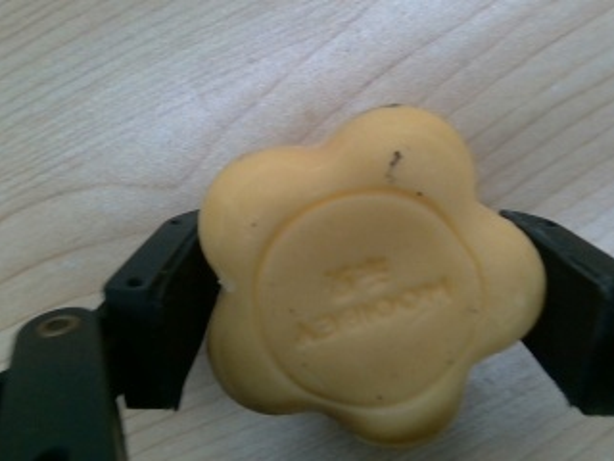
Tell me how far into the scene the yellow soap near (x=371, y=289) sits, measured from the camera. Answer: The yellow soap near (x=371, y=289) sits about 62mm away.
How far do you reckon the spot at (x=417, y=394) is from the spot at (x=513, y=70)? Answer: About 76mm, straight-line.
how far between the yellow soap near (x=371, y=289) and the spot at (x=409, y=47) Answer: They're about 63mm apart.
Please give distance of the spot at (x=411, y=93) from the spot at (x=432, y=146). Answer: Somewhere around 43mm.
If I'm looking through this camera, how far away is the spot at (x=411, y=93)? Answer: 97mm.
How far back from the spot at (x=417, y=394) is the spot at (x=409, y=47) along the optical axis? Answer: Just about 30mm.
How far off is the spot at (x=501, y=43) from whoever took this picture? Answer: Maybe 94mm.
